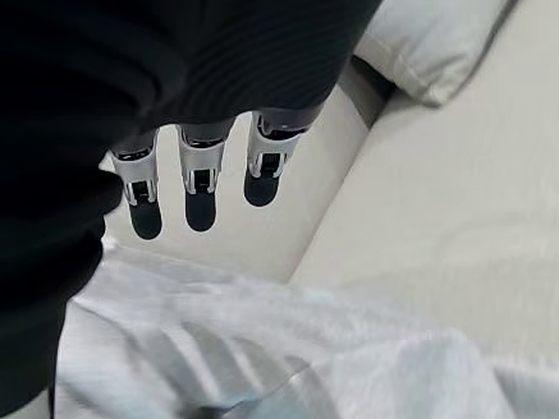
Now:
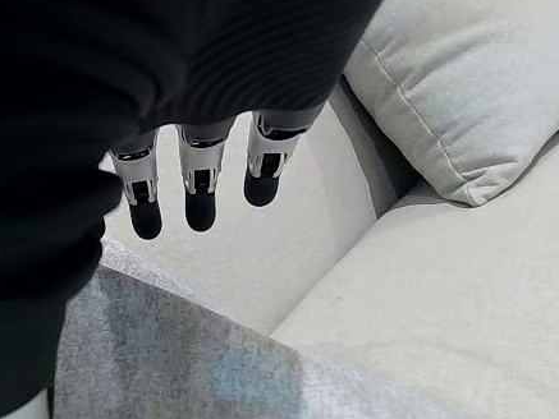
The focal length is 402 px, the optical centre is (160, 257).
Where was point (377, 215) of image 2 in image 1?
[368, 125]
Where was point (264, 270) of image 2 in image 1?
[274, 212]
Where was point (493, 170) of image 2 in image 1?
[448, 70]
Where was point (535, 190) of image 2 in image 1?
[493, 74]
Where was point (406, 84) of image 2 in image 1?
hidden
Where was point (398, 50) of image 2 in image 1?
out of view
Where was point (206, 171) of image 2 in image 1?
on the gripper
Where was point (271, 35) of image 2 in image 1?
on the gripper
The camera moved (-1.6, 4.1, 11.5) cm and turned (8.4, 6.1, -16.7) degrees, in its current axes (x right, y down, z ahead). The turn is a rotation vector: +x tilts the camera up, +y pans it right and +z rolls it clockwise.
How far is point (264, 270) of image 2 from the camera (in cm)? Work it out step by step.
In image 1: (274, 212)
Lens distortion: small
Corrected for the turn = (274, 212) rotated by (-8.4, -6.1, 16.7) degrees = (229, 298)
Parallax in x = 229 - 264 = -35 px
Pixels from centre = 229 - 160 = 69 px
Depth = (focal length * move right - pixels from centre * move ahead) / parallax = (402 * (-1.6) - 69 * 11.5) / (-35) = (-643.2 - 793.5) / (-35) = -1436.7 / (-35) = 41.0 cm
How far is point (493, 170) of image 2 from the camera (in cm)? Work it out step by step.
In image 1: (448, 70)
Lens distortion: small
Corrected for the turn = (448, 70) rotated by (-8.4, -6.1, 16.7) degrees = (407, 220)
Parallax in x = 407 - 493 = -86 px
Pixels from centre = 407 - 160 = 247 px
Depth = (focal length * move right - pixels from centre * move ahead) / parallax = (402 * (-1.6) - 247 * 11.5) / (-86) = (-643.2 - 2840.5) / (-86) = -3483.7 / (-86) = 40.5 cm
